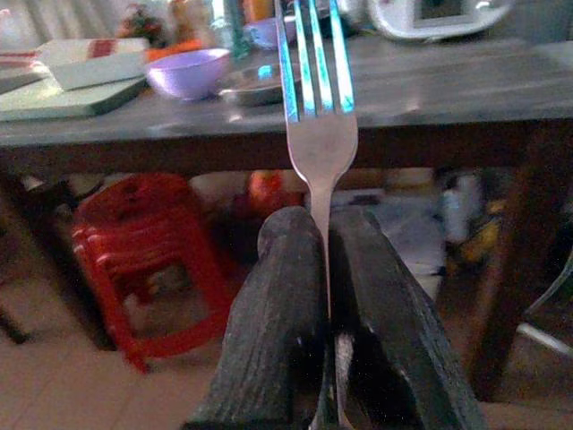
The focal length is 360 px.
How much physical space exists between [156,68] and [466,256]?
2.861 feet

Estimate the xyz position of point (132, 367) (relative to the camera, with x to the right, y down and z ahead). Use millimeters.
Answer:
(-426, 442, 1013)

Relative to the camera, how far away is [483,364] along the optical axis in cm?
70.4

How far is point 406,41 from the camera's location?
84.0cm

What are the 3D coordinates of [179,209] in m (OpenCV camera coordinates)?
(-0.242, -0.003, 0.840)

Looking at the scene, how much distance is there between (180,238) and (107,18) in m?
0.779

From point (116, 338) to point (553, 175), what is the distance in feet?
3.222

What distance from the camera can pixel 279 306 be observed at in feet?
0.199

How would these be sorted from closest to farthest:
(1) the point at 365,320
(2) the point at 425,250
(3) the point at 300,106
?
(1) the point at 365,320 → (3) the point at 300,106 → (2) the point at 425,250

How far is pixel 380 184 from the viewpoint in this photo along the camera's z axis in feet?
3.392

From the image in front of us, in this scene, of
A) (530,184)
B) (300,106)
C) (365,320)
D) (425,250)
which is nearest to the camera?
(365,320)

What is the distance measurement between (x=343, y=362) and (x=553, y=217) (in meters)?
0.557

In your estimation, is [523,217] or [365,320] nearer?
[365,320]

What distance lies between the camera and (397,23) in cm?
73.1

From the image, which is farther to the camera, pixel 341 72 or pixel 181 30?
pixel 181 30

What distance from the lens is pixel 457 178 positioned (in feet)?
3.436

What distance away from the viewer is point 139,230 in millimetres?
807

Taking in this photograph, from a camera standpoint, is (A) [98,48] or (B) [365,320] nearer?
(B) [365,320]

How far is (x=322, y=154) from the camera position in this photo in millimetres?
108

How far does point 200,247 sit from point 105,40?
49.6cm

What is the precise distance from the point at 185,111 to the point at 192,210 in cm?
33.6

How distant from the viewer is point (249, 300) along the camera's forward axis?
0.065 metres

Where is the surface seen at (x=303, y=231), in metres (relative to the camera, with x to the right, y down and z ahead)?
(0.004, 0.005, 0.082)
